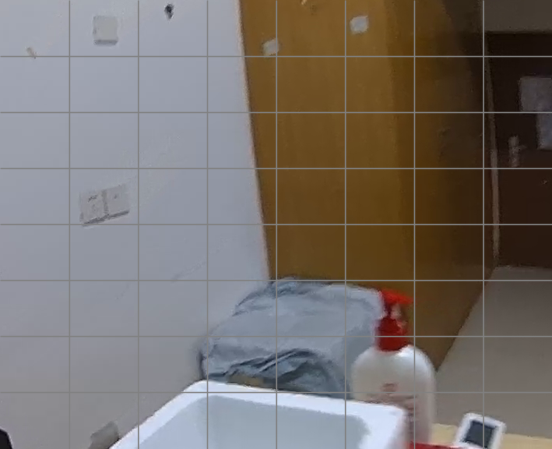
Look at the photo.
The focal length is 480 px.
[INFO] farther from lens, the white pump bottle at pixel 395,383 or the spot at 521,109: the spot at 521,109
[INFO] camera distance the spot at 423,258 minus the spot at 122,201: 1.7 feet
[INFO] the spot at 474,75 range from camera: 9.9 feet
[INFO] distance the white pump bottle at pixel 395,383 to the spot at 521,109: 12.4 feet
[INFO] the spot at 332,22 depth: 5.4 feet
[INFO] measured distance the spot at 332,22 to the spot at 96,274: 3.8 feet
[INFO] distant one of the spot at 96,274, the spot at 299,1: the spot at 299,1
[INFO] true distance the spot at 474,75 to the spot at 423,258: 6.1 feet
